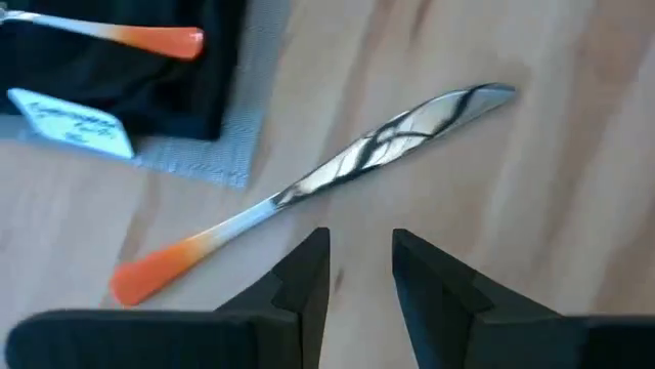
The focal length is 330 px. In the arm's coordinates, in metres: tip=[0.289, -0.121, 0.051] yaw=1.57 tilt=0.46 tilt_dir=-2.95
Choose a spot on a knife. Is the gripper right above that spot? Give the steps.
Knife: at (369, 154)
Going straight down, the gripper lands at: (361, 236)
Offset right in the picture ≈ 0.005 m
Offset up in the picture ≈ 0.041 m
Picture right, in the arm's axes = (cos(yaw), sin(yaw)) = (cos(1.57), sin(1.57)) = (0.001, 1.000)
Picture up, in the arm's axes = (-sin(yaw), cos(yaw)) = (-1.000, 0.001)
Move = offset right * picture right + offset up * picture up = 0.005 * (0.001, 1.000) + 0.041 * (-1.000, 0.001) = (-0.041, 0.005) m
Goal = tip + move = (0.289, -0.121) + (-0.041, 0.005) = (0.248, -0.116) m
Distance to move = sqrt((-0.041)^2 + 0.005^2) = 0.041 m
Lined up (within 0.02 m)? 0.041 >= 0.02, so no
